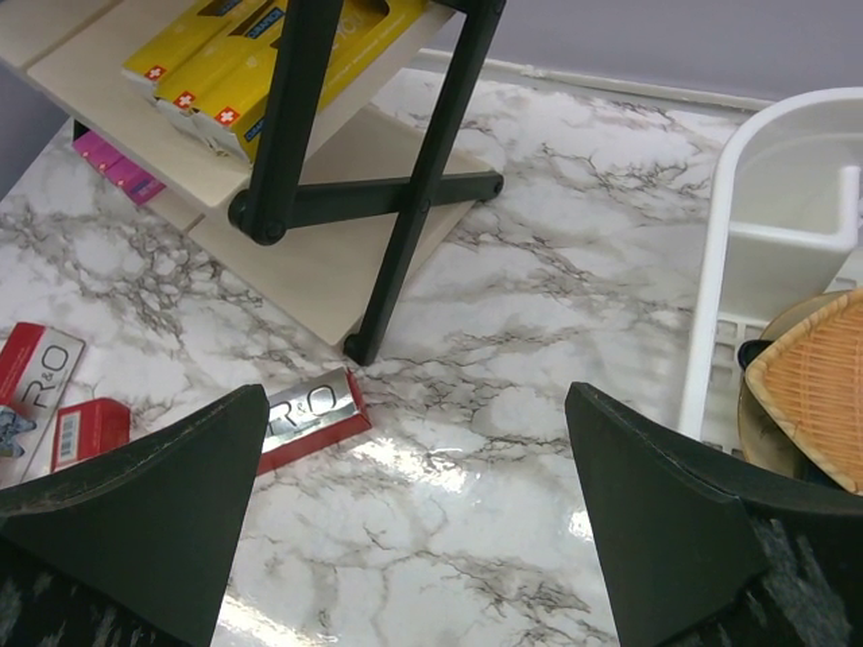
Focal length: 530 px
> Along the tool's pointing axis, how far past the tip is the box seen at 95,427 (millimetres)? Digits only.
155
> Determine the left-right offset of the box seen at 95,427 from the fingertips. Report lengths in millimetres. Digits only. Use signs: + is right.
-299
